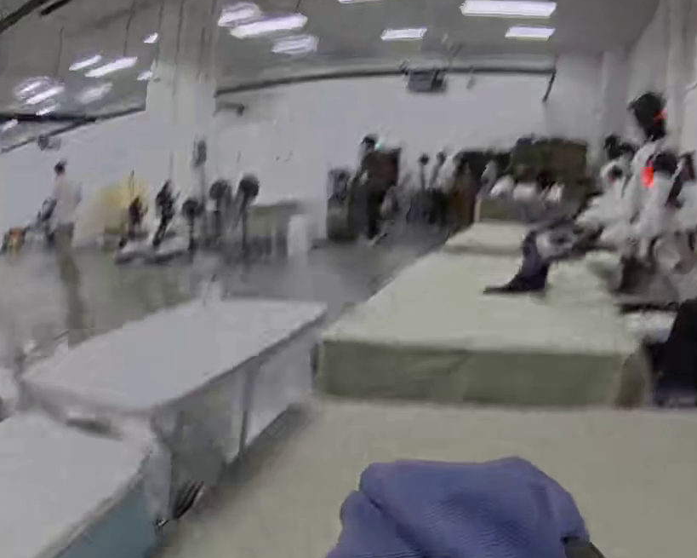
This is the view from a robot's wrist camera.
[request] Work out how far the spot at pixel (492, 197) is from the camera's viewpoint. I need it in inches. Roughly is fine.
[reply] 221 in
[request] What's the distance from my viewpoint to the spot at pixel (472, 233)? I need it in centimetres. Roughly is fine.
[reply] 466 cm
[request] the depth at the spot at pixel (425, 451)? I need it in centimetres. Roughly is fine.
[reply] 92 cm
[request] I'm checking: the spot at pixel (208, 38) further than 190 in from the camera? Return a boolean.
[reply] true
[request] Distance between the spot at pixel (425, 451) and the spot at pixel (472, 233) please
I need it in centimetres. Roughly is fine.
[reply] 397 cm
